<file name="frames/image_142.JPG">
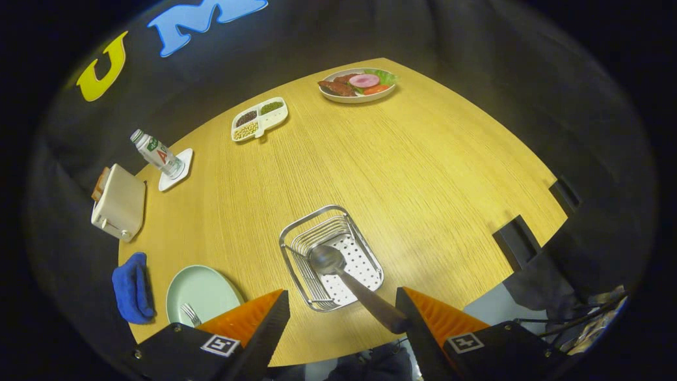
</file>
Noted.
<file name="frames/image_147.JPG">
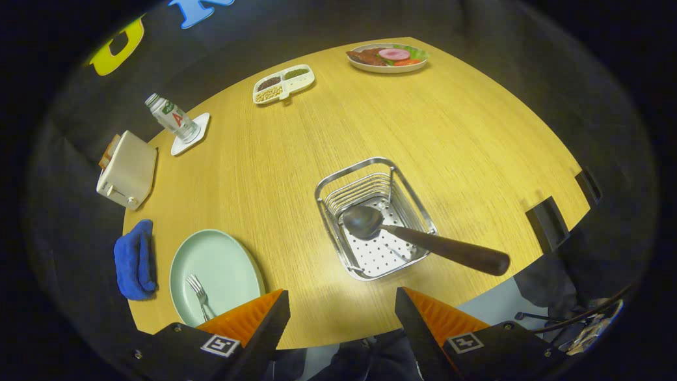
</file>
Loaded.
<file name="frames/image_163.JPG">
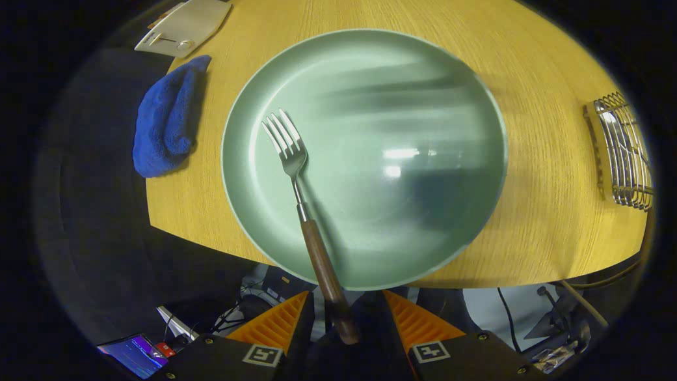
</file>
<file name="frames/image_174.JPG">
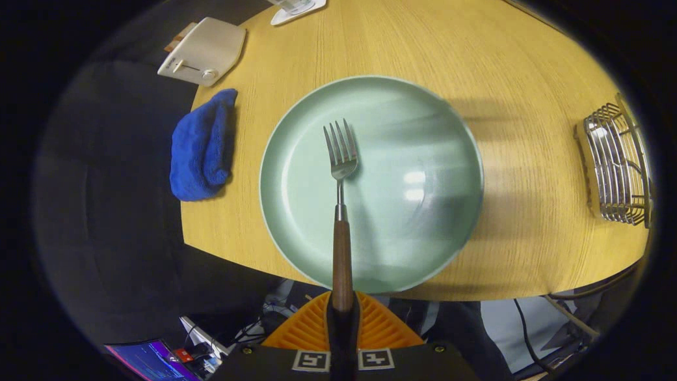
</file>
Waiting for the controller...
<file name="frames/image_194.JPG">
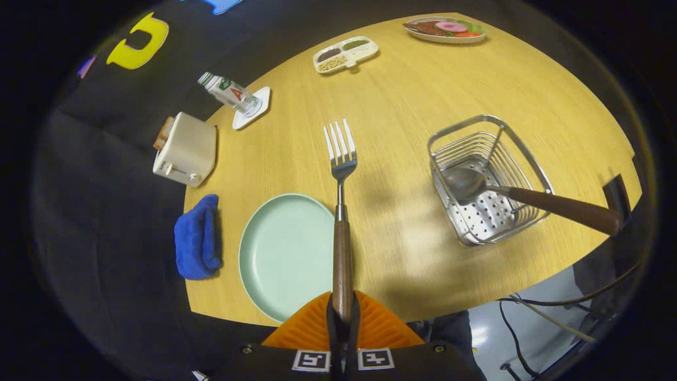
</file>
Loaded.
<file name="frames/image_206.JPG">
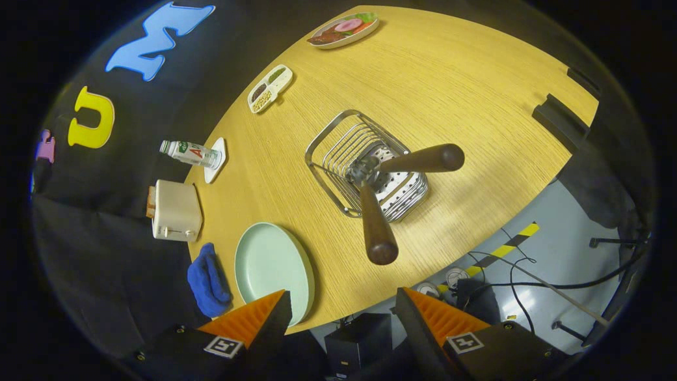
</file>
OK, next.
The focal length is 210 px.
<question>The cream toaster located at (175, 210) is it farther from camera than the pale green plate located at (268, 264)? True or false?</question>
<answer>True.</answer>
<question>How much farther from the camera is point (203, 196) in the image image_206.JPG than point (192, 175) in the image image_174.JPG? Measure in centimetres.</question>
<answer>34.7 cm.</answer>
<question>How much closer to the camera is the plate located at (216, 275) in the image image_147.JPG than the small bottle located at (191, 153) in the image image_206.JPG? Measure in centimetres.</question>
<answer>22.0 cm.</answer>
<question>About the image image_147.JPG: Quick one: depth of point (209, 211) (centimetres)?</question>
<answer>~32.4 cm.</answer>
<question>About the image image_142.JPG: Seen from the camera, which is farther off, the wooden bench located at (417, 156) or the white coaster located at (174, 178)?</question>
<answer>The white coaster.</answer>
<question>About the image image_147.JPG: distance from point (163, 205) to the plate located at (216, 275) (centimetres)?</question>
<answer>~27.4 cm.</answer>
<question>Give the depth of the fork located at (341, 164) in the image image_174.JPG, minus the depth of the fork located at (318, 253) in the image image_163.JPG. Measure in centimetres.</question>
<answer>5.2 cm.</answer>
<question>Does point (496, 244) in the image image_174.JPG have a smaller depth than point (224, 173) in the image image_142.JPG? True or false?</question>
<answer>True.</answer>
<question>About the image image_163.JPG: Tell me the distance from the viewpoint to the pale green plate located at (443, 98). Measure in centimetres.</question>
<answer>~11.3 cm.</answer>
